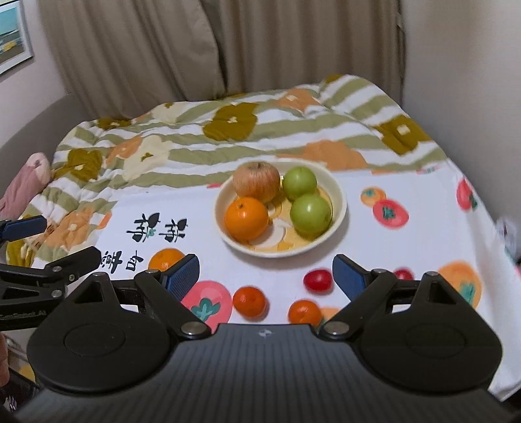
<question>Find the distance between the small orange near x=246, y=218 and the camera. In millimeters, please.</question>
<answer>around 317 mm</answer>
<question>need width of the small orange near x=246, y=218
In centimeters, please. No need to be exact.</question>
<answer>around 6 cm</answer>
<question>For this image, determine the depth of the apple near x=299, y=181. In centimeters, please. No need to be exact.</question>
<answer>around 35 cm</answer>
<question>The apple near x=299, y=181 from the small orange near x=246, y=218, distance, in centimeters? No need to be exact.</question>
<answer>around 10 cm</answer>
